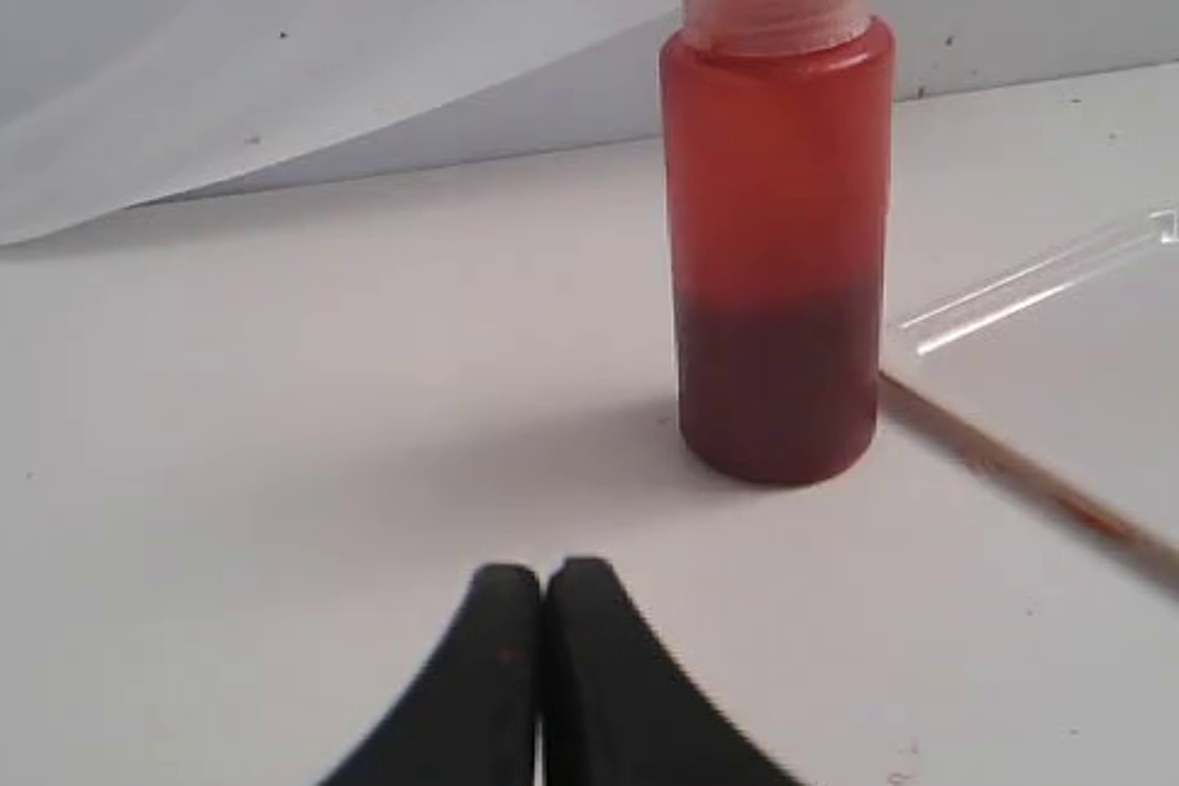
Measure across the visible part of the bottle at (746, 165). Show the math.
True span ≈ 6.6 cm
Opposite edges: (667, 165), (889, 165)
Span in the image = 889 - 667 = 222 px
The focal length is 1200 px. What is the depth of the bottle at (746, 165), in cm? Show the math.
Distance from the camera = focal length * true span / span in the image = 1200 * 6.6 / 222 = 35.7 cm
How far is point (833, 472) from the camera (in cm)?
41.2
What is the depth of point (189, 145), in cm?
62.7
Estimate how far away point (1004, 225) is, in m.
0.556
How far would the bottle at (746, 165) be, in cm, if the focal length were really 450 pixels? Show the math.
Distance from the camera = focal length * true span / span in the image = 450 * 6.6 / 222 = 13.4 cm
